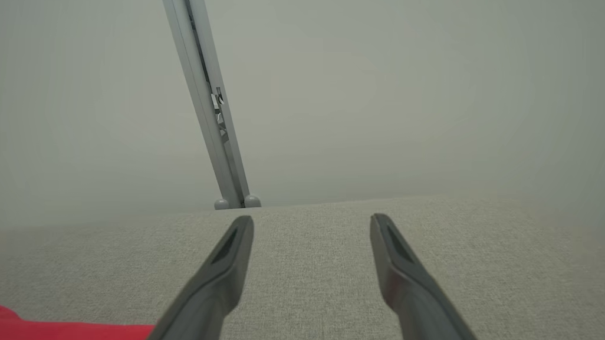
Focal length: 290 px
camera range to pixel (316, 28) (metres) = 0.570
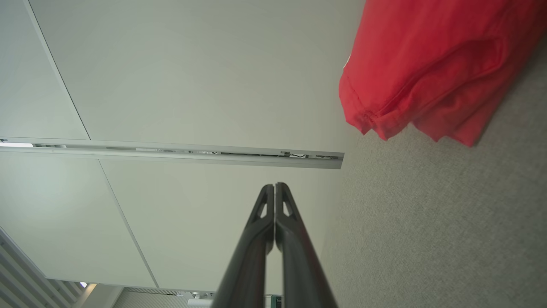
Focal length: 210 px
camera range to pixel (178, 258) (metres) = 1.157
